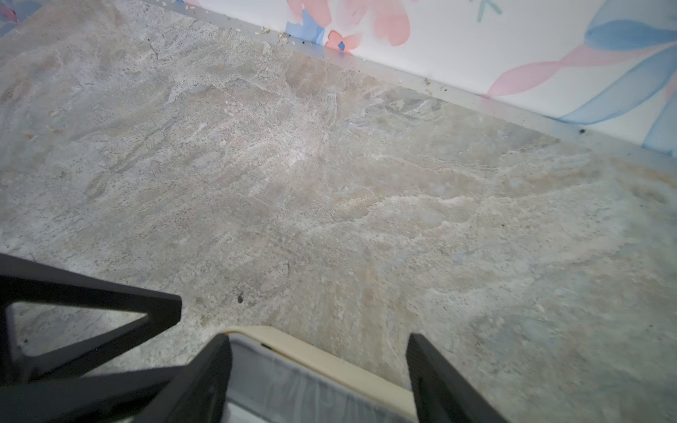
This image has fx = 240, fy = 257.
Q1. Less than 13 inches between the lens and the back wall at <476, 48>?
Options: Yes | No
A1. Yes

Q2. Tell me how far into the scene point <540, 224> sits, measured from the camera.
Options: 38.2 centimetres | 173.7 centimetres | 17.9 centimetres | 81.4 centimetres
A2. 17.9 centimetres

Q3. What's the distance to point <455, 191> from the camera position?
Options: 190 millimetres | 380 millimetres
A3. 190 millimetres

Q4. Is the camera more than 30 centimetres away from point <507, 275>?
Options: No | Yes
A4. No

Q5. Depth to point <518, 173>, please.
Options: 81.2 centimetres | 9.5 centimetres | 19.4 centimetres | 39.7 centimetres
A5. 19.4 centimetres

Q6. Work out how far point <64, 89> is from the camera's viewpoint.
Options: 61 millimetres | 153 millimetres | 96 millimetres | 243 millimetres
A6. 243 millimetres

